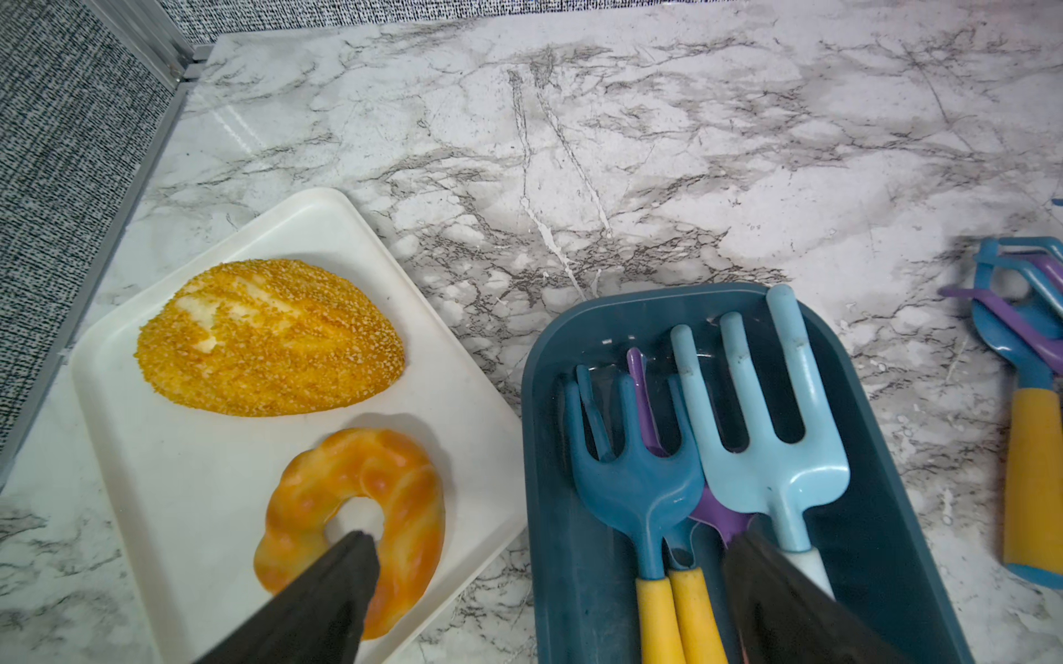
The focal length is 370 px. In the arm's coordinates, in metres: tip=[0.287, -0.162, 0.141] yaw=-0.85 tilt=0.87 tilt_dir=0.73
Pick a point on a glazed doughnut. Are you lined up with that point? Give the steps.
Glazed doughnut: pixel (367, 462)
Spot straight below the gripper: (546, 531)
Offset right in the picture ~ -0.102 m
Offset up in the picture ~ 0.031 m
Picture right, in the arm's axes = (cos(yaw), sin(yaw)) = (cos(-0.85), sin(-0.85)) = (0.660, -0.751)
Picture up, in the arm's axes = (-sin(yaw), cos(yaw)) = (0.751, 0.660)
Move = offset right * picture right + offset up * picture up = -0.102 * (0.660, -0.751) + 0.031 * (0.751, 0.660) = (-0.044, 0.097) m
New position = tip + move = (0.287, -0.162) + (-0.044, 0.097) = (0.243, -0.065) m
Distance to move = sqrt((-0.044)**2 + 0.097**2) = 0.107 m
Lined up (within 0.02 m)? 0.107 >= 0.02, so no
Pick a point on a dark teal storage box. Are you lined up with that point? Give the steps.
Dark teal storage box: pixel (865, 531)
Spot straight below the gripper: (546, 531)
Offset right in the picture ~ 0.147 m
Offset up in the picture ~ -0.001 m
Picture right, in the arm's axes = (cos(yaw), sin(yaw)) = (cos(-0.85), sin(-0.85)) = (0.660, -0.751)
Picture up, in the arm's axes = (-sin(yaw), cos(yaw)) = (0.751, 0.660)
Move = offset right * picture right + offset up * picture up = 0.147 * (0.660, -0.751) + (-0.001) * (0.751, 0.660) = (0.096, -0.111) m
New position = tip + move = (0.287, -0.162) + (0.096, -0.111) = (0.383, -0.273) m
Distance to move = sqrt(0.096**2 + (-0.111)**2) = 0.147 m
Lined up (within 0.02 m)? 0.147 >= 0.02, so no
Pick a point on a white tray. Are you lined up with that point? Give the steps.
White tray: pixel (190, 466)
Spot straight below the gripper: (546, 531)
Offset right in the picture ~ -0.232 m
Offset up in the picture ~ 0.032 m
Picture right, in the arm's axes = (cos(yaw), sin(yaw)) = (cos(-0.85), sin(-0.85)) = (0.660, -0.751)
Picture up, in the arm's axes = (-sin(yaw), cos(yaw)) = (0.751, 0.660)
Move = offset right * picture right + offset up * picture up = -0.232 * (0.660, -0.751) + 0.032 * (0.751, 0.660) = (-0.129, 0.195) m
New position = tip + move = (0.287, -0.162) + (-0.129, 0.195) = (0.158, 0.033) m
Distance to move = sqrt((-0.129)**2 + 0.195**2) = 0.234 m
Lined up (within 0.02 m)? 0.234 >= 0.02, so no
